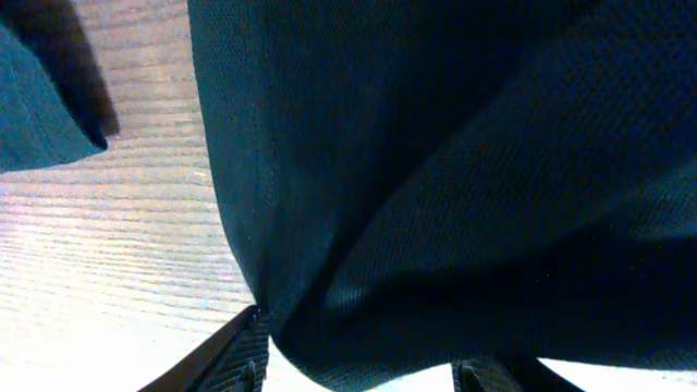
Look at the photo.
shift to point the gripper at the black cloth seen at [451, 137] - 22 mm right, then 50 mm up
camera depth of the black cloth seen at [451, 137] - 76 mm
